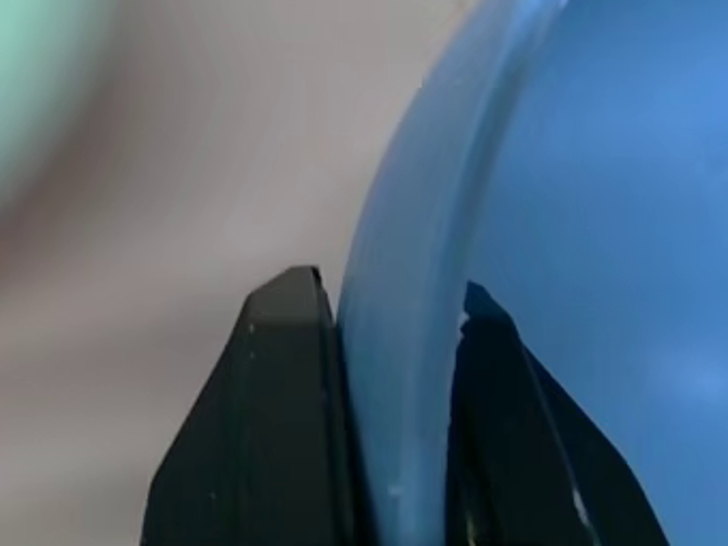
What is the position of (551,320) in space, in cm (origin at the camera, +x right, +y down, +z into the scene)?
(2.8, 0.7, 13.1)

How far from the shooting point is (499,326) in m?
0.078

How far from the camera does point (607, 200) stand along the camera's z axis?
0.131 m

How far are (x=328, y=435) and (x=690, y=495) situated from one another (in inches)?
3.90

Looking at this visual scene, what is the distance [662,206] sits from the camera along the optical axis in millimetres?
137

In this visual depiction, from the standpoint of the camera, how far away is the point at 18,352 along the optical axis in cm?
17.8

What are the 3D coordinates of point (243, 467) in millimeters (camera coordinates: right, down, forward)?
(-9, 14, 63)

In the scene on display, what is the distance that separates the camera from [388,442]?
6.6cm

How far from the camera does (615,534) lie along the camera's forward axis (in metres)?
0.064

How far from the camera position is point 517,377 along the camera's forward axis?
0.239ft

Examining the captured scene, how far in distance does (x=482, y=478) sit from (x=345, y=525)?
11 mm

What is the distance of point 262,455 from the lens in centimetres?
6.4

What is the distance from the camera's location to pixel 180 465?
6.7cm

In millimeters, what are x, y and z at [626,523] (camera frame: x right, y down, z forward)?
(19, 18, 65)

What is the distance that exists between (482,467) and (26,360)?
139 millimetres
